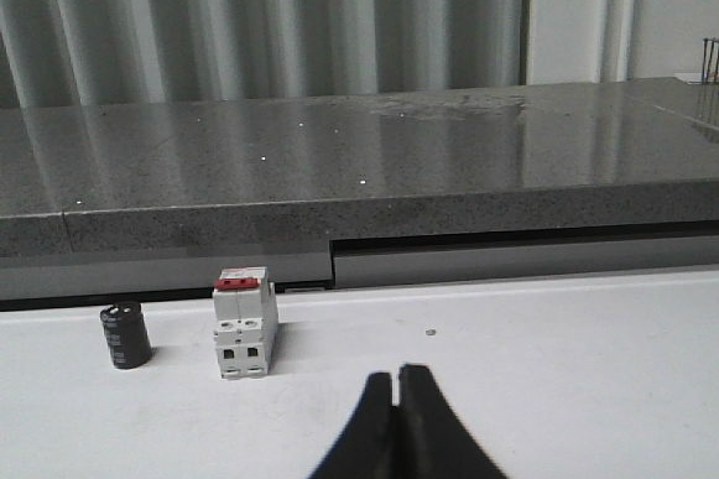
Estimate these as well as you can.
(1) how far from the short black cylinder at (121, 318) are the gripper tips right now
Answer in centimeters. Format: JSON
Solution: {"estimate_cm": 41}
